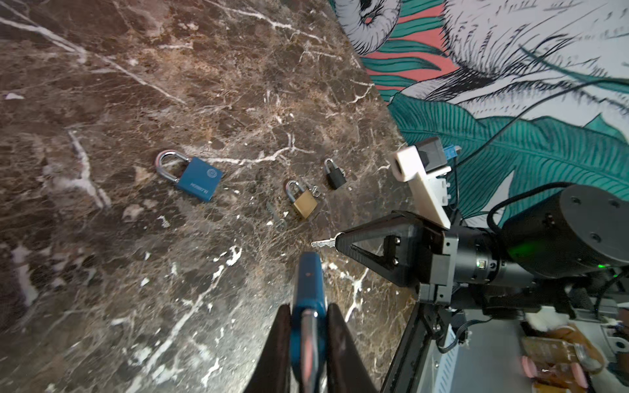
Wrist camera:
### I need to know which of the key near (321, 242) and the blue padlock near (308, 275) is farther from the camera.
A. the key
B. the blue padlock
A. the key

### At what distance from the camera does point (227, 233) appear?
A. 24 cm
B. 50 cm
A. 24 cm

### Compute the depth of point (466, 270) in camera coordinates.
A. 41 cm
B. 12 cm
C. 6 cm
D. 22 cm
D. 22 cm

